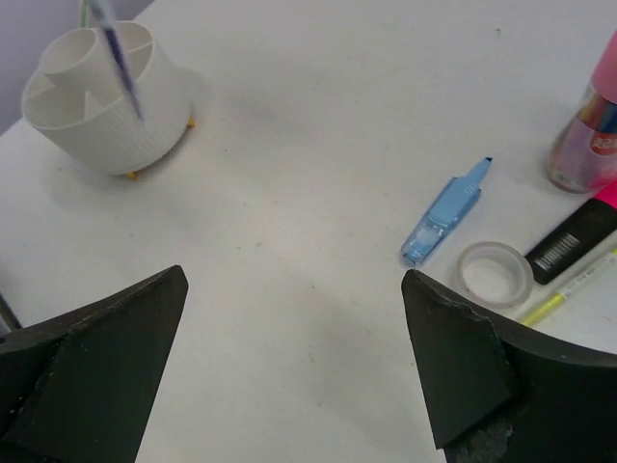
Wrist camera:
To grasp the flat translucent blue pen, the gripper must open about 2.6 cm.
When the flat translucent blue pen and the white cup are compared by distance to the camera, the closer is the flat translucent blue pen.
